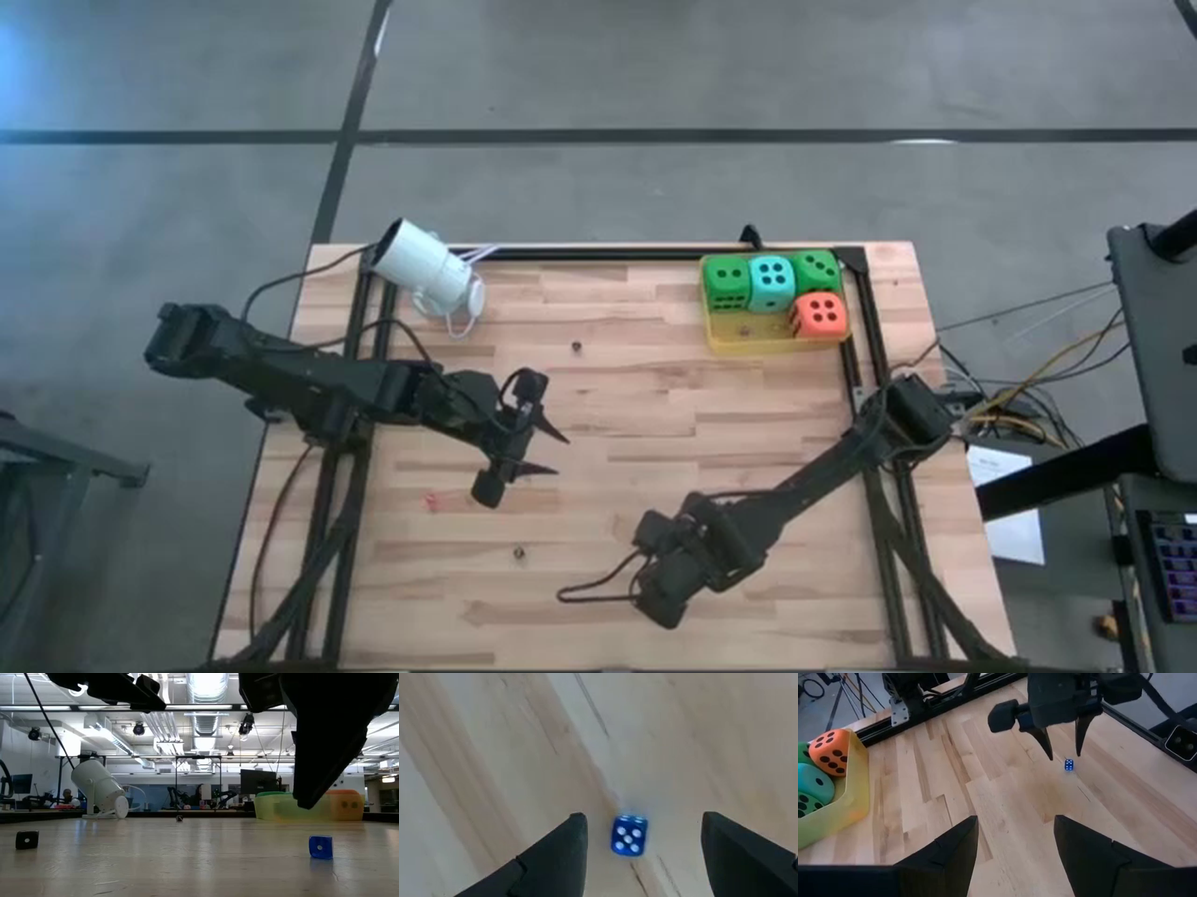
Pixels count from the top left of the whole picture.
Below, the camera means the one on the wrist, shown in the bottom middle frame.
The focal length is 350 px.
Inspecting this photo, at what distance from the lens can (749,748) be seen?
0.136 metres

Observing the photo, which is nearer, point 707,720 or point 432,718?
point 707,720

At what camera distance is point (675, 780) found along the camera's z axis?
143 mm

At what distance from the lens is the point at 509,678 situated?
0.152 metres

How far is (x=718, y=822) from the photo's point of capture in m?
0.096

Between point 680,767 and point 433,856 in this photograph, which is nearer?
point 680,767

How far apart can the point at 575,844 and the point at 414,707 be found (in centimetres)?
12.0

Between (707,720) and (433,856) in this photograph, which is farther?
(433,856)

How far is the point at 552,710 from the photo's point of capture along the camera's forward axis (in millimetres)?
150

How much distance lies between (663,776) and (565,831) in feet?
0.213

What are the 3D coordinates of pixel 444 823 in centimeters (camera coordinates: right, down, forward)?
(-7.1, 1.8, 16.5)

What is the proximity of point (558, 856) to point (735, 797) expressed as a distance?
9.0cm

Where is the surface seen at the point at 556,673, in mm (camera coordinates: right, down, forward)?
(-18, -48, 148)

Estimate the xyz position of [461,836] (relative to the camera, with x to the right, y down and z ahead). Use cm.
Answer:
(-6.3, 2.3, 16.4)

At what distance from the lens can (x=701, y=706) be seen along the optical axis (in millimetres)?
138

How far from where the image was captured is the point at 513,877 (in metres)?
0.068

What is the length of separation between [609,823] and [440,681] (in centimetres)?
9.9

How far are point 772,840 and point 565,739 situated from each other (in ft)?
0.316

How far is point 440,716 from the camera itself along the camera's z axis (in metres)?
0.160

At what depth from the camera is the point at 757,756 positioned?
136 mm

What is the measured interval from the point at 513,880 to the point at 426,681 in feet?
0.426
